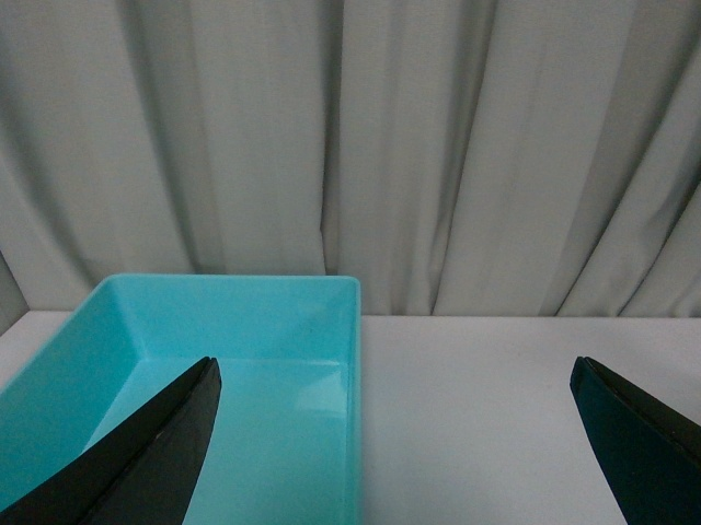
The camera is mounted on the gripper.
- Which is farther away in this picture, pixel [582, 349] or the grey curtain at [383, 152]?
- pixel [582, 349]
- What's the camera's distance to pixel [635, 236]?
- 0.460 metres
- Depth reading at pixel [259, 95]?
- 0.373 metres
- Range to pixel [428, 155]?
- 0.414 metres
